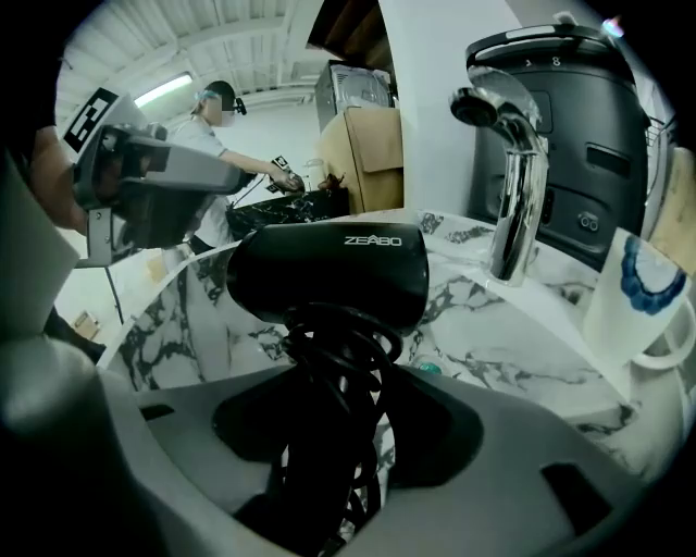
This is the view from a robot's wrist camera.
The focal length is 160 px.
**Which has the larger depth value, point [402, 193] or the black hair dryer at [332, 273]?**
The more distant is point [402, 193].

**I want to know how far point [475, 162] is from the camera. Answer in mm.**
Roughly 404 millimetres from the viewpoint.

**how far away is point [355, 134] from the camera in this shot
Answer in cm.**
I'd say 46.6 centimetres.

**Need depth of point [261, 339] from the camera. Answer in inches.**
It's 10.8 inches away.

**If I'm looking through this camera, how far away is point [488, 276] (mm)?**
Maybe 150 millimetres.

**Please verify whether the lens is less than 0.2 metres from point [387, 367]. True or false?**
true

